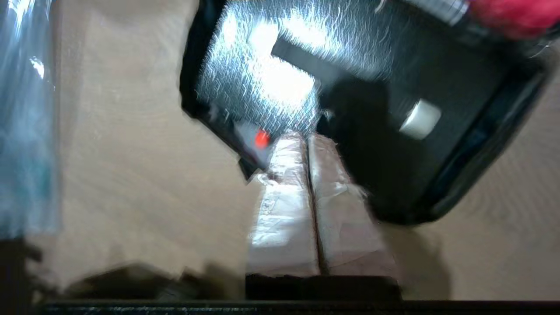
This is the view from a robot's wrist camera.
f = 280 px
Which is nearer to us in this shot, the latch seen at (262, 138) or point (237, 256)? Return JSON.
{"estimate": "latch seen at (262, 138)"}
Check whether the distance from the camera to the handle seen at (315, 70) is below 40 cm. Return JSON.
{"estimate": true}
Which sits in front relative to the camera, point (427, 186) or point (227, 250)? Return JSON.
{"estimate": "point (427, 186)"}
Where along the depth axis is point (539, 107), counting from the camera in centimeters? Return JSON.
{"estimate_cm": 39.1}
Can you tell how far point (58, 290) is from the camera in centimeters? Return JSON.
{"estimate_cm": 61.6}
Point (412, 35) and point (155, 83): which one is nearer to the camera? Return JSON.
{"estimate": "point (412, 35)"}
